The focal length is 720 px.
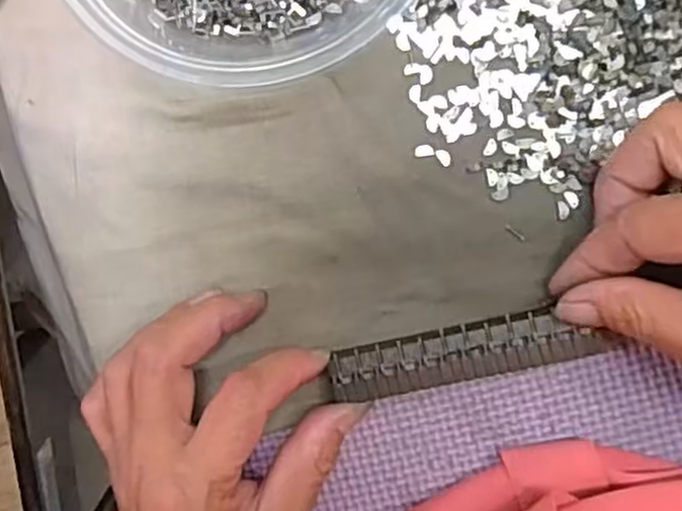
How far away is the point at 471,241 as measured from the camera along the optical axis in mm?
279

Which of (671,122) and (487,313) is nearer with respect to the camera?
(671,122)

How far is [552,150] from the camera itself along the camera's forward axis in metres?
0.275

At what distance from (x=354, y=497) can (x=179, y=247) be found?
119mm

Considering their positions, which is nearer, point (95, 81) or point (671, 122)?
point (671, 122)

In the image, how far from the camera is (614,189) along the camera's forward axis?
0.262m

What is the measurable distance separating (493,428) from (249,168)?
0.136 m

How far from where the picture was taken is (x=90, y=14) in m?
0.217

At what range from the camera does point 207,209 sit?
0.904 ft

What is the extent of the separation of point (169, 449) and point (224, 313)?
0.050 meters

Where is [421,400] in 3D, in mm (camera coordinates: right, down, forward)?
(28, 53, 293)

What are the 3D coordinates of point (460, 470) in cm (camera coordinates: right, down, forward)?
(4.3, 7.9, 29.7)

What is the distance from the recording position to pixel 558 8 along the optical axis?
263 millimetres

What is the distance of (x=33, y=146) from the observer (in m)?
0.276

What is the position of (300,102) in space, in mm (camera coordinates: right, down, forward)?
(-16, -58, 266)

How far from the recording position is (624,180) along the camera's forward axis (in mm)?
259

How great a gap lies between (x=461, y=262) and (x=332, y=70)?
8.7 centimetres

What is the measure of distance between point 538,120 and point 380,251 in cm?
7.5

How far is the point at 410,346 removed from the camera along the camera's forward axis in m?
0.279

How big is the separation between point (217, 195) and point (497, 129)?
0.108 m

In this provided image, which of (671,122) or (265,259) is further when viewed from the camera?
(265,259)
